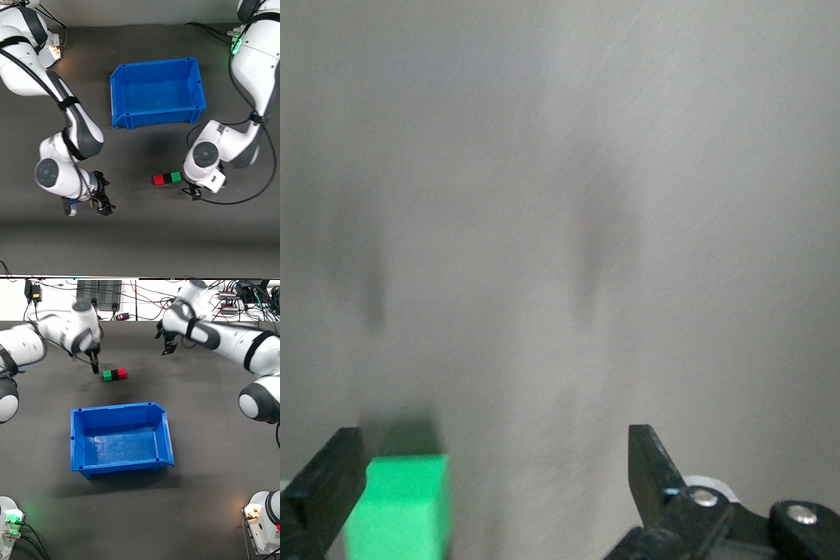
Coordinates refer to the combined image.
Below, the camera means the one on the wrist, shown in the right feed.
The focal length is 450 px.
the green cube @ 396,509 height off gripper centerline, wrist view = down by 2.6 cm
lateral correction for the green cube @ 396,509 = left
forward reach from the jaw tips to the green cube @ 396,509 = 0.9 cm
